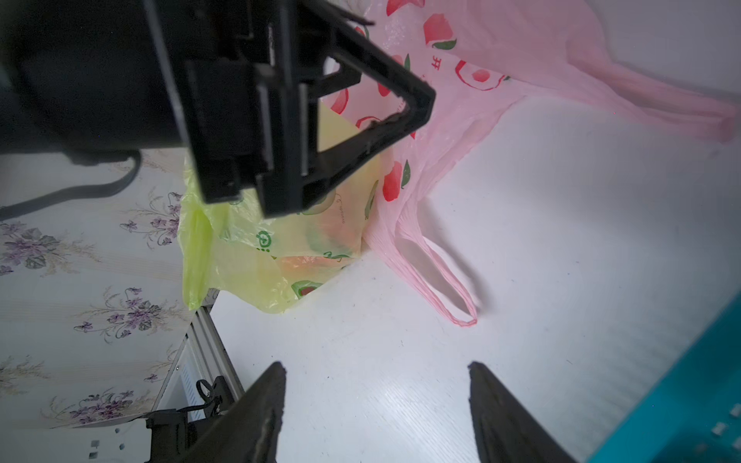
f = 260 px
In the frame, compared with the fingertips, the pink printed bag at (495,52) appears higher.
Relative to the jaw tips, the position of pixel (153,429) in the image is lower.
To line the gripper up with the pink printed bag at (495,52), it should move 15 centimetres right and 13 centimetres up.
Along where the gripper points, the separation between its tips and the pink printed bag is 31 centimetres.
